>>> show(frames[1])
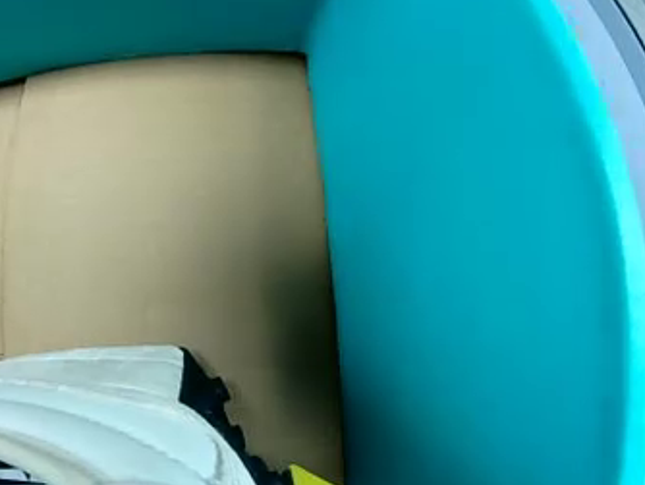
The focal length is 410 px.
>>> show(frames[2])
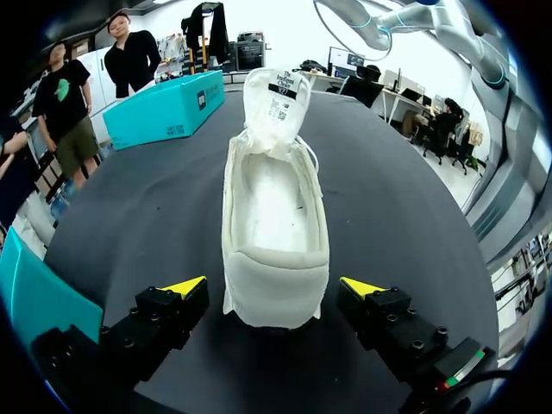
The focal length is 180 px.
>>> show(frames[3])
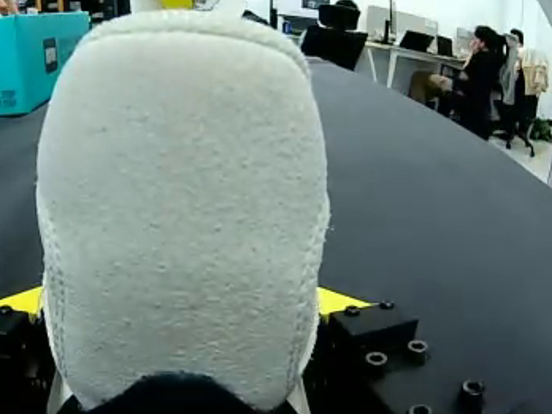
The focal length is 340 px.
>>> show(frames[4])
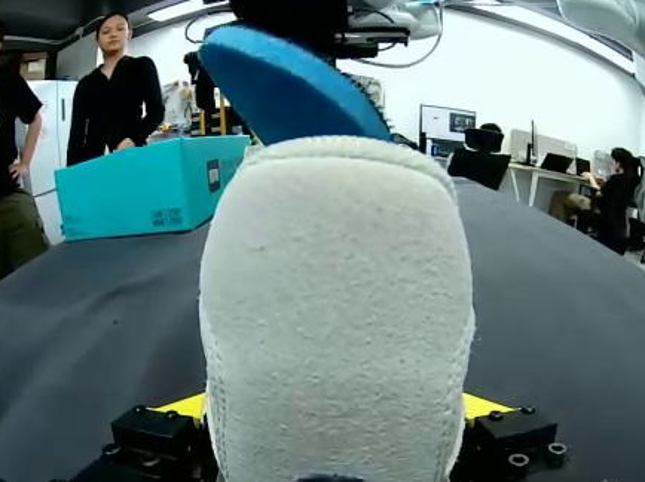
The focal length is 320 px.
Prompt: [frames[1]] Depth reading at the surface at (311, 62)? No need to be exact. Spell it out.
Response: Eight inches.

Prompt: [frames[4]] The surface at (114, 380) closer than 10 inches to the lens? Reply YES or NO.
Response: YES.

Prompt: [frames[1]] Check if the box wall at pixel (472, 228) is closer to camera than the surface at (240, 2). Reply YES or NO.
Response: YES.

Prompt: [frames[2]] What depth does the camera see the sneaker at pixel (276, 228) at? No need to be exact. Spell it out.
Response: Seven inches.

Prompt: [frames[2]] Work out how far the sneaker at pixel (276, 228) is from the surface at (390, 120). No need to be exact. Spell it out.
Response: One hundred twenty-nine inches.

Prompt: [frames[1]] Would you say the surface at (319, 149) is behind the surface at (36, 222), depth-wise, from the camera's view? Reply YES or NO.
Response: YES.

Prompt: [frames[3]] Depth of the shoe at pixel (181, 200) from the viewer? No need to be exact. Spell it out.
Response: Two inches.

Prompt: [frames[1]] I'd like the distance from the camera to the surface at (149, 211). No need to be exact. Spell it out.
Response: Six inches.

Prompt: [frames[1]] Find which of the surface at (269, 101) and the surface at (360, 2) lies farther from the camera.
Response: The surface at (269, 101).

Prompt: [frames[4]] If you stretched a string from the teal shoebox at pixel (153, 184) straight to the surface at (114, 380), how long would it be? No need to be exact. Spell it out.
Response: Thirteen inches.

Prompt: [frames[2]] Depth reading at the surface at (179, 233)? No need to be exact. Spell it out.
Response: Eight inches.

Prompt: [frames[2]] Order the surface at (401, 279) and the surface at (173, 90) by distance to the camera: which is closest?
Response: The surface at (401, 279).

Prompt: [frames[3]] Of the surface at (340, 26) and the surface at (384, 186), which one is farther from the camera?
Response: The surface at (340, 26).

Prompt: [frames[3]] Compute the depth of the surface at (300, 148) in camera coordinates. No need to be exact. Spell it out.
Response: Two inches.

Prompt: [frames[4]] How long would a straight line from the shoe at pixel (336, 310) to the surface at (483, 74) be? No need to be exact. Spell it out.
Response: One hundred forty-three inches.

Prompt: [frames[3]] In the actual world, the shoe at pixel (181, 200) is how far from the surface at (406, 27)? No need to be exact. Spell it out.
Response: One hundred forty-six inches.

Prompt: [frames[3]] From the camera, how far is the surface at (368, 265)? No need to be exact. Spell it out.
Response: Seven inches.

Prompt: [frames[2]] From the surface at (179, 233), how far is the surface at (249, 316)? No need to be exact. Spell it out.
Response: Seven inches.

